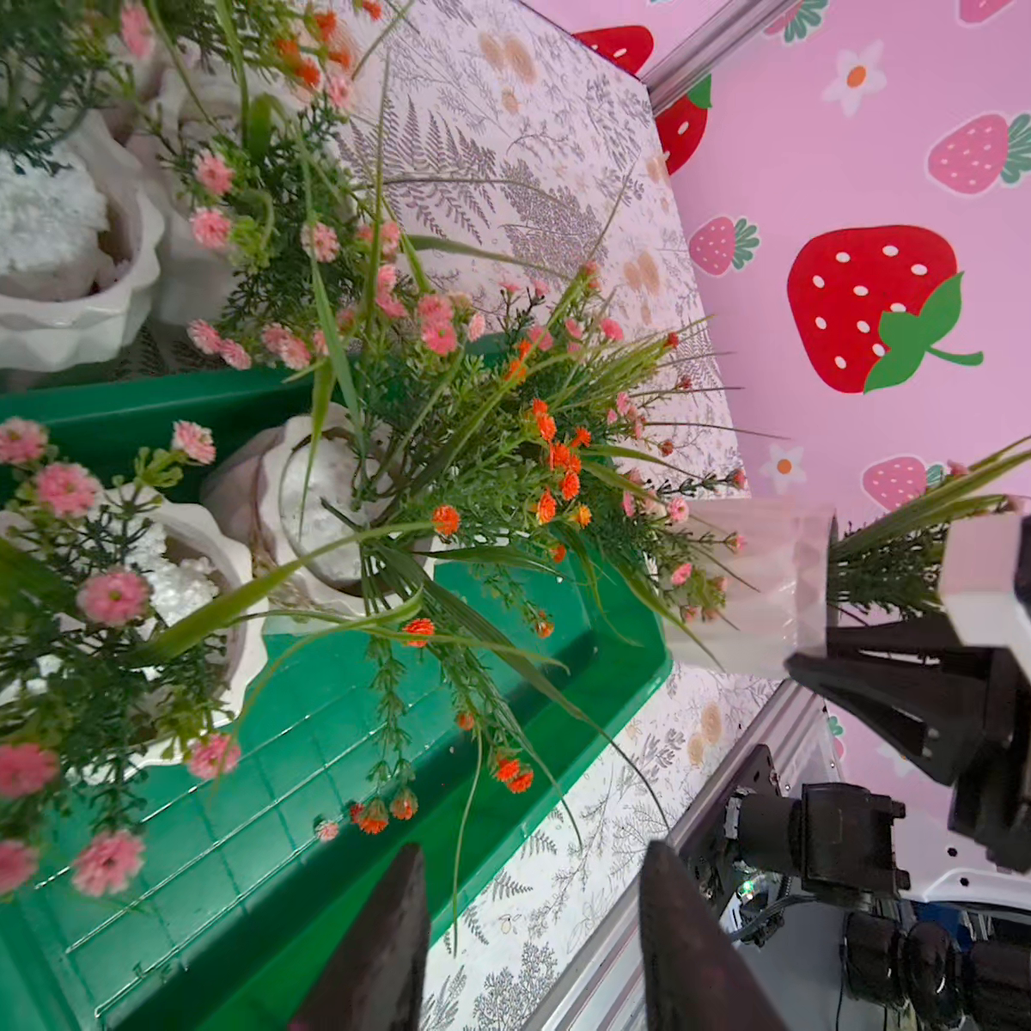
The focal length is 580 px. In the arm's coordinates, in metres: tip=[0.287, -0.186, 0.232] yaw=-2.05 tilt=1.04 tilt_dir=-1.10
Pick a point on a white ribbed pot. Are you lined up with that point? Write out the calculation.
White ribbed pot: pixel (192, 531)
Spot straight below the gripper: (180, 780)
Gap right in the image ~ -0.027 m (as if seen from straight overhead; perspective puts the point's pixel right of the landing spot)
Gap up in the image ~ 0.081 m
Image right, in the arm's axes = (cos(yaw), sin(yaw)) = (cos(-2.05), sin(-2.05)) = (-0.461, -0.887)
Image up, in the arm's axes = (-sin(yaw), cos(yaw)) = (0.887, -0.461)
Move = gap right * image right + gap up * image up = -0.027 * (-0.461, -0.887) + 0.081 * (0.887, -0.461) = (0.084, -0.013) m
Target = tip + move = (0.287, -0.186) + (0.084, -0.013) = (0.371, -0.199) m
Distance to move = sqrt(0.084**2 + (-0.013)**2) = 0.085 m
Lined up (within 0.02 m)? 0.085 >= 0.02, so no
